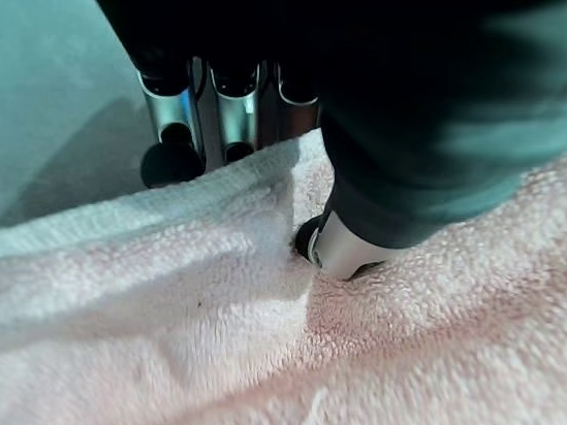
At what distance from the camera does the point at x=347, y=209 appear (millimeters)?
80 mm
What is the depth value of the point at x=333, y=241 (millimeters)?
84 mm
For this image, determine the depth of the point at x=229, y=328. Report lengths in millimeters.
105 mm
